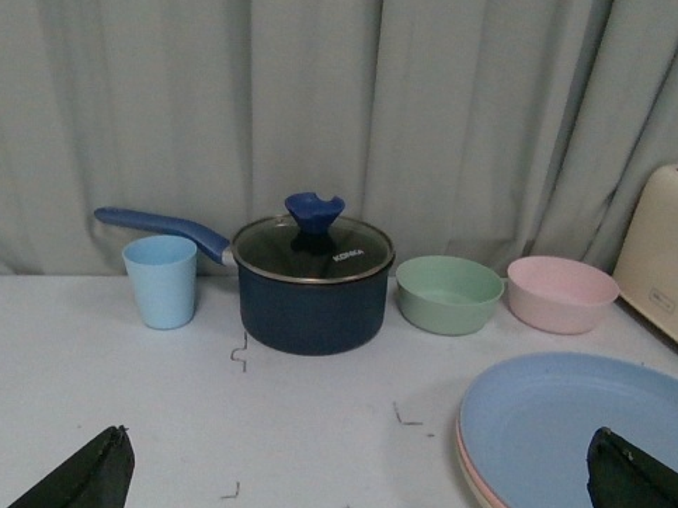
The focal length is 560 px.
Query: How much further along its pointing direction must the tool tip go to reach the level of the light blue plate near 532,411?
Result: ~29.5 centimetres
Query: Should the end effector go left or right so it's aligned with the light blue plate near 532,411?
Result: right
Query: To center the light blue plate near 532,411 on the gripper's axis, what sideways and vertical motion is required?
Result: 19.4 centimetres to the right; 24.3 centimetres down
